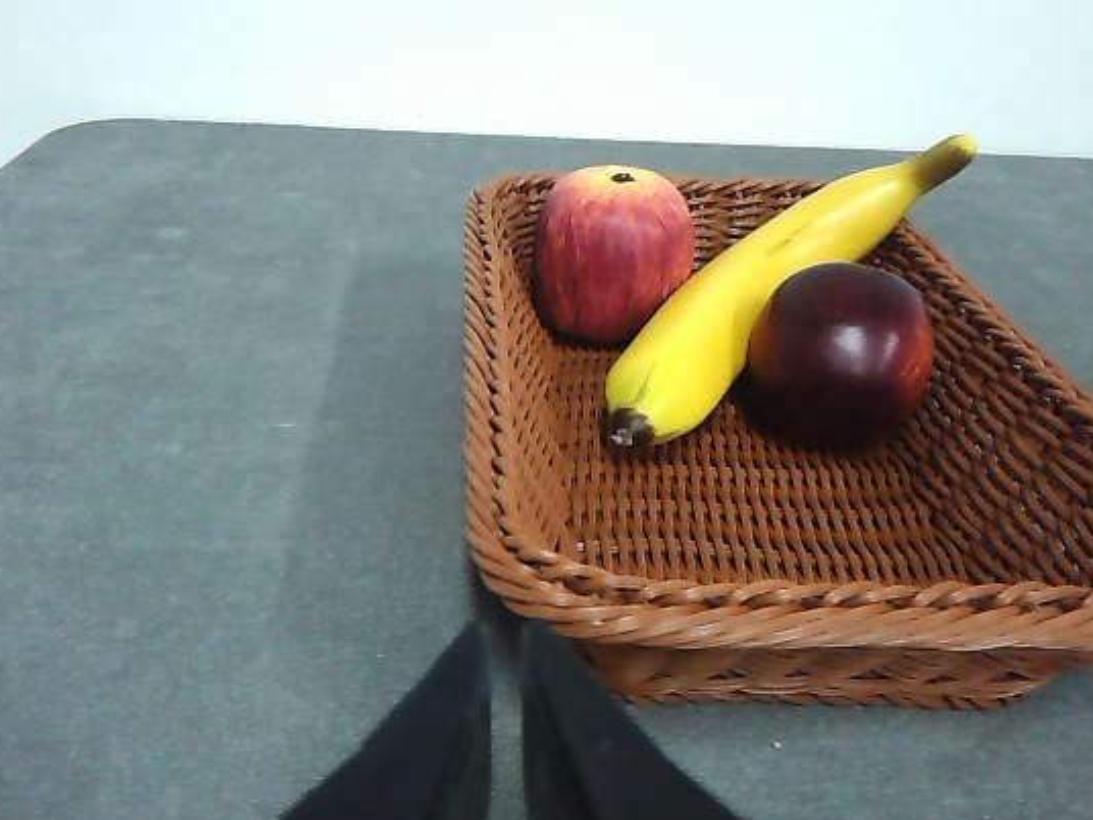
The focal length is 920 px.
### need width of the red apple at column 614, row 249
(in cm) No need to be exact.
7 centimetres

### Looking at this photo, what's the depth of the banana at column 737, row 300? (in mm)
357 millimetres

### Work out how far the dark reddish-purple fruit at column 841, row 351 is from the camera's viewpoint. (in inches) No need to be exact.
13 inches

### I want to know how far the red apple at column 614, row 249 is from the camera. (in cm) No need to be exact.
37 centimetres

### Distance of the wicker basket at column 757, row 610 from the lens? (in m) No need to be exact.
0.21 metres

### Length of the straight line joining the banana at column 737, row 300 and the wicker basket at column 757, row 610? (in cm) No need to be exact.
18 centimetres

